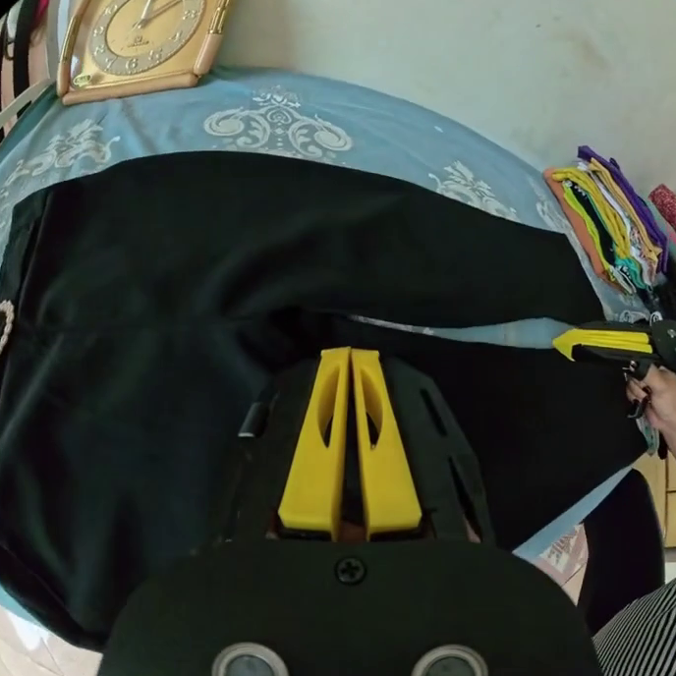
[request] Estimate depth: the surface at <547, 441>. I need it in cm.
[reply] 30.6
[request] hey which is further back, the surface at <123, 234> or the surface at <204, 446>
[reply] surface at <123, 234>
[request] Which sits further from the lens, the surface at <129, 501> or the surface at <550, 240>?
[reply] surface at <550, 240>
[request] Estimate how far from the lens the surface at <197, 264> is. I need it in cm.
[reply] 25.6
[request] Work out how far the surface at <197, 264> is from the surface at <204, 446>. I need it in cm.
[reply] 17.4
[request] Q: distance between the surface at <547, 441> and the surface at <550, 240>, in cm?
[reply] 52.2
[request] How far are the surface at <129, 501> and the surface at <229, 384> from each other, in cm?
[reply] 14.0
